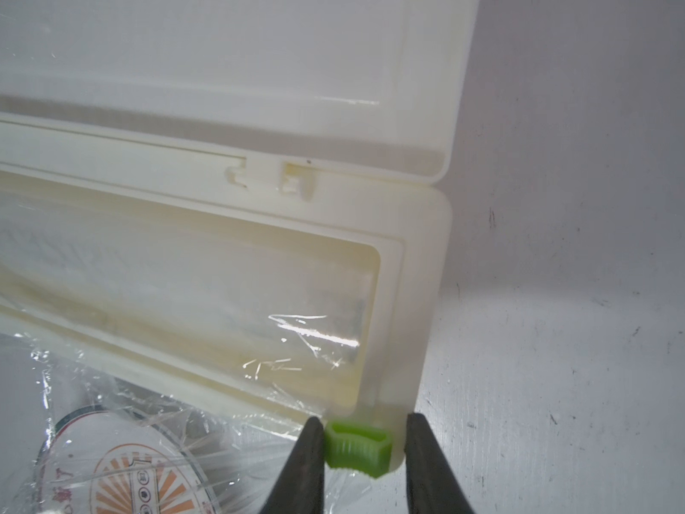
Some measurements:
- the point at (129, 27) distance from lens (m): 0.11
- sensor-to-point at (528, 87) distance (m): 0.14
- sensor-to-point at (507, 150) distance (m): 0.15
- sensor-to-point at (642, 47) distance (m): 0.13
- the point at (517, 59) depth from viewpoint (m): 0.14
